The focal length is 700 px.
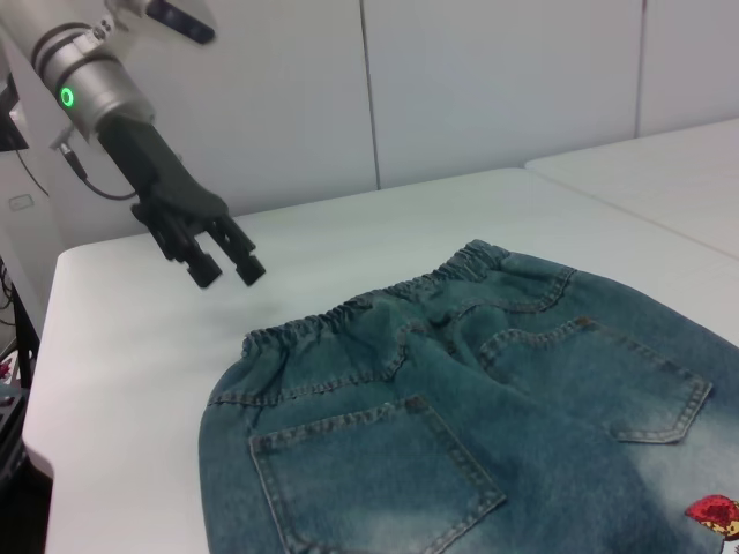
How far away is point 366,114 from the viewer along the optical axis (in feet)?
2.928

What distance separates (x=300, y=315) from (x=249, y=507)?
0.224 m

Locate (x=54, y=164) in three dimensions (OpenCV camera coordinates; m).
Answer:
(-0.377, -0.134, 0.826)

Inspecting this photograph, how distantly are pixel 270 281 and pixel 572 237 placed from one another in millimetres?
310

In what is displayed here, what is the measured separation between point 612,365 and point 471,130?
51.9 cm

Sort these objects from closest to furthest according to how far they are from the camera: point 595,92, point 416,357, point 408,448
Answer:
point 408,448 → point 416,357 → point 595,92

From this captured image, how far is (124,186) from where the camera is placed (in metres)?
0.856

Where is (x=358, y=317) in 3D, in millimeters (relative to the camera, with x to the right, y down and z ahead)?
(-15, 32, 578)

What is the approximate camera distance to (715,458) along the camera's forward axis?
1.349 ft

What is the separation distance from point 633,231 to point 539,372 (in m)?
0.285

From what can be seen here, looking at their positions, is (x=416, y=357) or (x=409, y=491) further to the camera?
(x=416, y=357)

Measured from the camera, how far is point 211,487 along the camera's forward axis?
439 mm

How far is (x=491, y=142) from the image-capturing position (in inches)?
37.82

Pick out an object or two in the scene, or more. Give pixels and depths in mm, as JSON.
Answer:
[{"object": "waist", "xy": [381, 300], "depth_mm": 584}]

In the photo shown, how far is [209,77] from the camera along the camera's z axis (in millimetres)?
823

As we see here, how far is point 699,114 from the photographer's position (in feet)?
3.424

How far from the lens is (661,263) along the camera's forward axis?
0.640 metres

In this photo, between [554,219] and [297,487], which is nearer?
[297,487]
